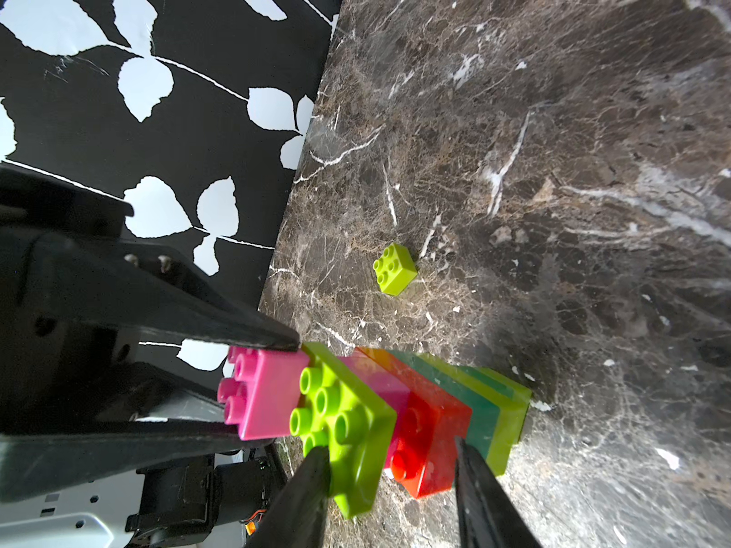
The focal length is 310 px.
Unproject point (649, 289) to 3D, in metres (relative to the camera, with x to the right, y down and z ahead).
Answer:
(0.136, 0.007, 0.135)

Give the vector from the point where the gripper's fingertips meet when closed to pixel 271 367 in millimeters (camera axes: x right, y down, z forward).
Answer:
(-44, -19, 28)

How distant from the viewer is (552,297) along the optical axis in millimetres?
172

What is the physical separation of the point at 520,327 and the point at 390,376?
10.3cm

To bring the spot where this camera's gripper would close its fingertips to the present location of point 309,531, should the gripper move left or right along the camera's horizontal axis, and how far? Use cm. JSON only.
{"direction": "left", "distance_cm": 2.1}

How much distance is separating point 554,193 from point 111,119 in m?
0.636

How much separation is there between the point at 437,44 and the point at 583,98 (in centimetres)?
18.9

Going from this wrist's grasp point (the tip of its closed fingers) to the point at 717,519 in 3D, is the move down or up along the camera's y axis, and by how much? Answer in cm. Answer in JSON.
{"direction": "down", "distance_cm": 3.5}

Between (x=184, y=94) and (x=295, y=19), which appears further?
(x=295, y=19)

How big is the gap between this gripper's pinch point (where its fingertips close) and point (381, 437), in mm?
7

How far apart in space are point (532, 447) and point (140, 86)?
0.684 meters

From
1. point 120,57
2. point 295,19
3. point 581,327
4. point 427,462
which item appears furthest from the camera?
point 295,19

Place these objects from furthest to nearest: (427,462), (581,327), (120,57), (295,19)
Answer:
(295,19), (120,57), (581,327), (427,462)

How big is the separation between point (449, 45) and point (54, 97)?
0.558 m

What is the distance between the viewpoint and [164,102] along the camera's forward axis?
543 millimetres

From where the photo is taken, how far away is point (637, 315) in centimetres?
13.7

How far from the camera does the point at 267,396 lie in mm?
122

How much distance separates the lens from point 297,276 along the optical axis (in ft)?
1.646

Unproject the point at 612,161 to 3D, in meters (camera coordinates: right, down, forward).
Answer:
(0.137, -0.058, 0.160)

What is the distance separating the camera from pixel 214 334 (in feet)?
0.374

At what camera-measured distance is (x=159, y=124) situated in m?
0.546

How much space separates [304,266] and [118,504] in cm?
31.6

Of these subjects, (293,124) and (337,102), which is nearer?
(337,102)

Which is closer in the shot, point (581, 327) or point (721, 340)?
point (721, 340)

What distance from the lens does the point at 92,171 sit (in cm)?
52.1

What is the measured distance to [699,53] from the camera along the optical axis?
138 millimetres

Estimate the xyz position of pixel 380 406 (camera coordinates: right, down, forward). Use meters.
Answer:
(0.005, 0.040, 0.097)
